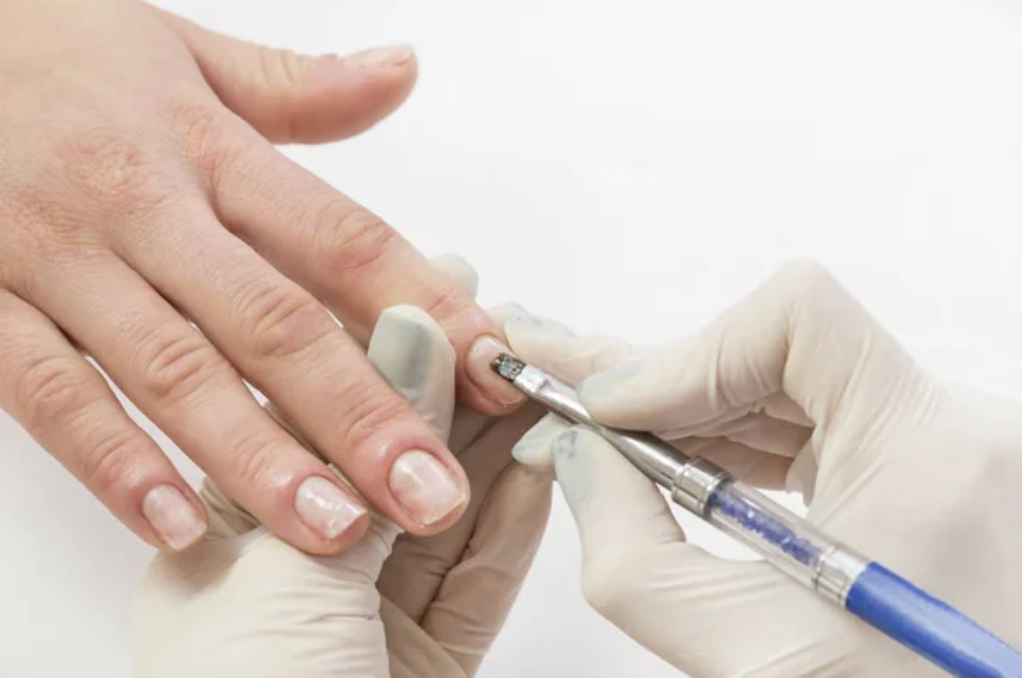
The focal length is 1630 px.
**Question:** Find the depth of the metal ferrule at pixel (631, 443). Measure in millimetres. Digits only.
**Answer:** 298

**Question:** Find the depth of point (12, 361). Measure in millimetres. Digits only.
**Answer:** 331

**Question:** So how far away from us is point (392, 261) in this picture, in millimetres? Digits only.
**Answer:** 340

